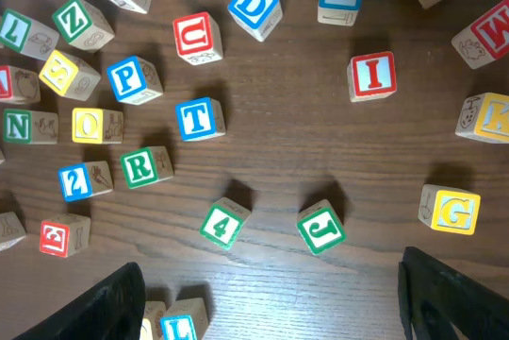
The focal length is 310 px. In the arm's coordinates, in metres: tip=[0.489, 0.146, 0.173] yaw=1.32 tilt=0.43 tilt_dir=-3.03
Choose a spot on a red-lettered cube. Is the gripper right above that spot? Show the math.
Red-lettered cube: pixel (371, 67)
Going straight down, the gripper lands at: (295, 202)
Offset right in the picture ≈ 0.057 m
Offset up in the picture ≈ 0.104 m
Picture right, in the arm's axes = (cos(yaw), sin(yaw)) = (cos(1.32), sin(1.32)) = (0.248, 0.969)
Picture up, in the arm's axes = (-sin(yaw), cos(yaw)) = (-0.969, 0.248)
Move = offset right * picture right + offset up * picture up = 0.057 * (0.248, 0.969) + 0.104 * (-0.969, 0.248) = (-0.087, 0.081) m
Target = tip + move = (0.489, 0.146) + (-0.087, 0.081) = (0.402, 0.227) m
Length of the move = sqrt((-0.087)^2 + 0.081^2) = 0.119 m
Lined up (within 0.02 m)? 0.119 >= 0.02, so no
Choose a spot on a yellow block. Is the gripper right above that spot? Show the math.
Yellow block: pixel (457, 204)
Going straight down, the gripper lands at: (295, 202)
Offset right in the picture ≈ 0.118 m
Offset up in the picture ≈ 0.006 m
Picture right, in the arm's axes = (cos(yaw), sin(yaw)) = (cos(1.32), sin(1.32)) = (0.248, 0.969)
Picture up, in the arm's axes = (-sin(yaw), cos(yaw)) = (-0.969, 0.248)
Move = offset right * picture right + offset up * picture up = 0.118 * (0.248, 0.969) + 0.006 * (-0.969, 0.248) = (0.023, 0.116) m
Target = tip + move = (0.489, 0.146) + (0.023, 0.116) = (0.512, 0.262) m
Length of the move = sqrt(0.023^2 + 0.116^2) = 0.118 m
Lined up (within 0.02 m)? 0.118 >= 0.02, so no
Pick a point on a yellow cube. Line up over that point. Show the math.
Yellow cube: pixel (97, 123)
Going straight down, the gripper lands at: (295, 202)
Offset right in the picture ≈ -0.169 m
Offset up in the picture ≈ 0.068 m
Picture right, in the arm's axes = (cos(yaw), sin(yaw)) = (cos(1.32), sin(1.32)) = (0.248, 0.969)
Picture up, in the arm's axes = (-sin(yaw), cos(yaw)) = (-0.969, 0.248)
Move = offset right * picture right + offset up * picture up = -0.169 * (0.248, 0.969) + 0.068 * (-0.969, 0.248) = (-0.108, -0.147) m
Target = tip + move = (0.489, 0.146) + (-0.108, -0.147) = (0.381, -0.001) m
Length of the move = sqrt((-0.108)^2 + (-0.147)^2) = 0.182 m
Lined up before the move (within 0.02 m)? 0.182 >= 0.02, so no
